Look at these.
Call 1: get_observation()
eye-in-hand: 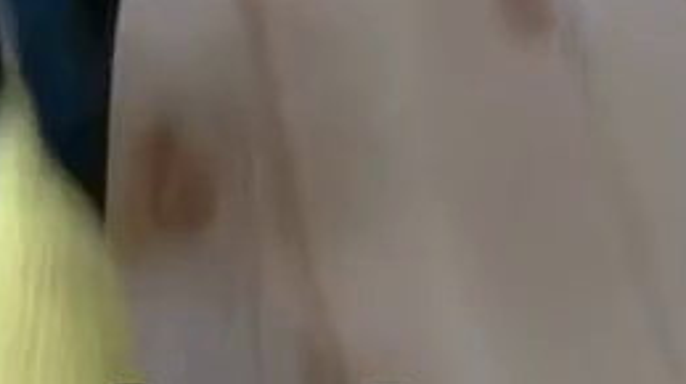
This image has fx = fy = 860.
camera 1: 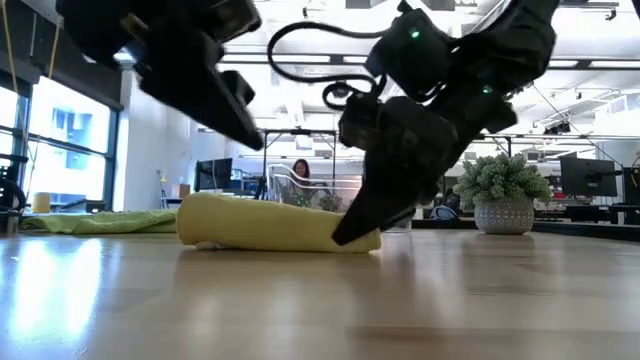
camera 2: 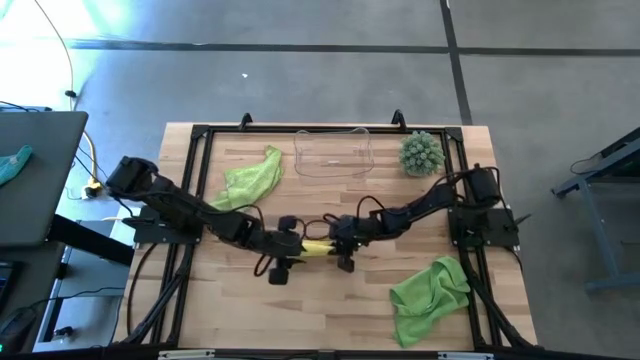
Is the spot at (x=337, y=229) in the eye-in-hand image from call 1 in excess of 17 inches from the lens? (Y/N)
N
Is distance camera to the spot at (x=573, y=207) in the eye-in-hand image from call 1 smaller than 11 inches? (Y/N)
Y
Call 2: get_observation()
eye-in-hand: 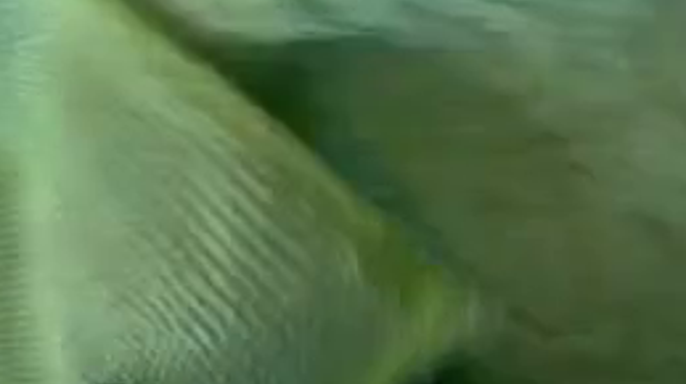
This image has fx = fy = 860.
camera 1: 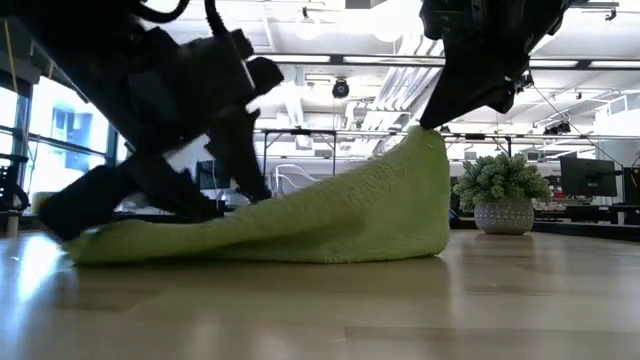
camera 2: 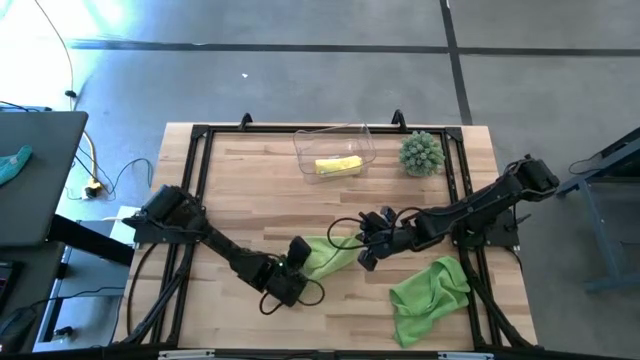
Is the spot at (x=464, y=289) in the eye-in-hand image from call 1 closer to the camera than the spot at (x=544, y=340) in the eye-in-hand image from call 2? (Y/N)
N
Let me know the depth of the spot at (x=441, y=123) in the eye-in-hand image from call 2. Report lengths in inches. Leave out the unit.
3.7
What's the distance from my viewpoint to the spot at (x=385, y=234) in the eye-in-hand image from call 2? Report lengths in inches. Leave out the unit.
3.7
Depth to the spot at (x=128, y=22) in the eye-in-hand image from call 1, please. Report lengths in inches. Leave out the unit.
8.9
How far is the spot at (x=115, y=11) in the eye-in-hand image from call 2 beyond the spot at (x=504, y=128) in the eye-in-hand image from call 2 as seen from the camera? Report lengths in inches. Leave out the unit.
0.9
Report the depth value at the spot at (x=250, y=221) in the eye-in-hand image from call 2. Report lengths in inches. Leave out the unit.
3.9
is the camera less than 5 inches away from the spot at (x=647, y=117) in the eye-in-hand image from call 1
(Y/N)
N
